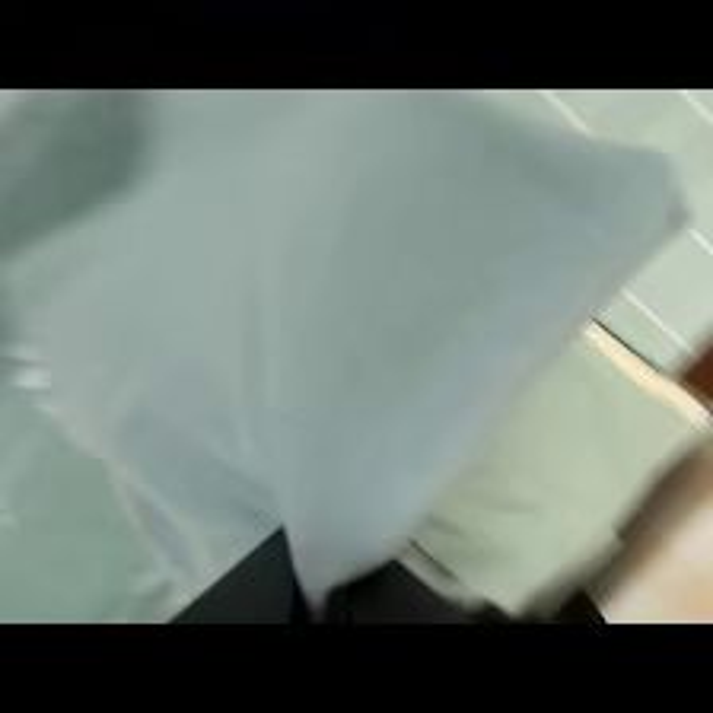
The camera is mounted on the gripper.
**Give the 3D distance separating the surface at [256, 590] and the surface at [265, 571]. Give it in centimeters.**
roughly 1.1 centimeters

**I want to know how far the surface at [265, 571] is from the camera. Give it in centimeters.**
roughly 15.5 centimeters

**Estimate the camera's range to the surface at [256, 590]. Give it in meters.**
roughly 0.145 meters

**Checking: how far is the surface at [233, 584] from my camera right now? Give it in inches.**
roughly 5.8 inches

